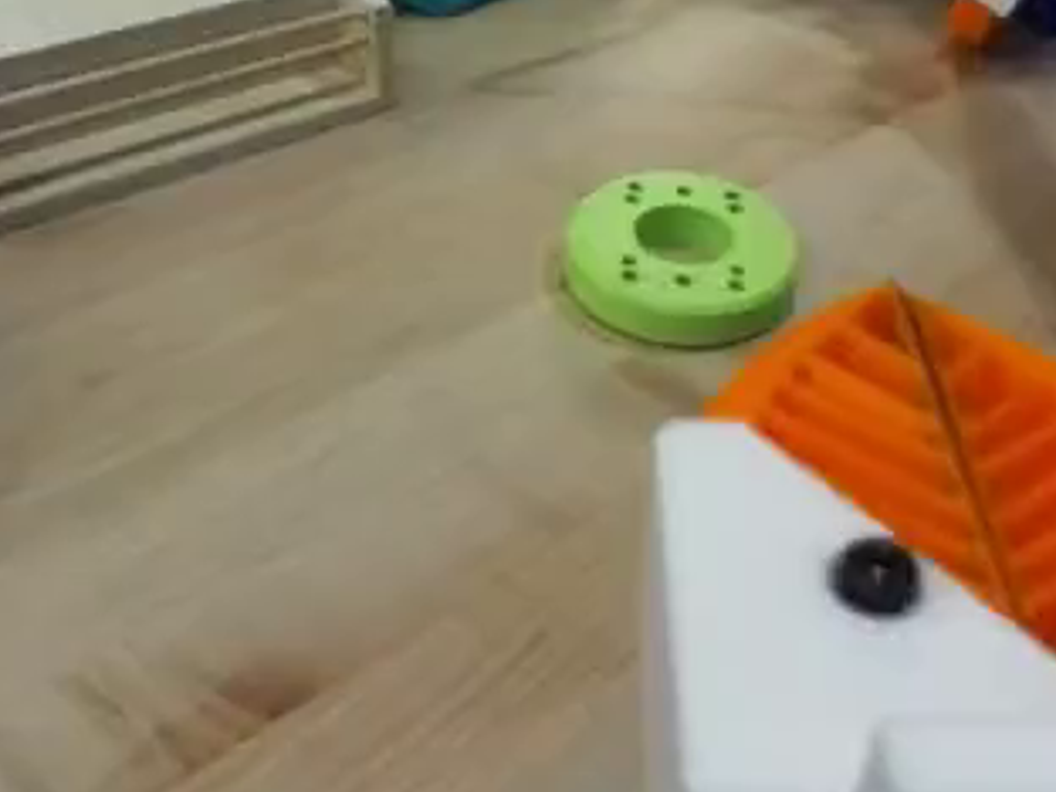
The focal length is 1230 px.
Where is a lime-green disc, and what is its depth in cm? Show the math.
Pixel: (682, 245)
Edges: (563, 258), (793, 258)
Apparent size = 793 - 563 = 230 px
Actual size ≈ 8.5 cm
Distance from the camera = focal length × actual size / apparent size = 1230 × 8.5 / 230 = 45.5 cm
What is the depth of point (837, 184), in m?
0.534
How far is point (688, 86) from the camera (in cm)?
59.3
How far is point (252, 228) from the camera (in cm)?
47.6
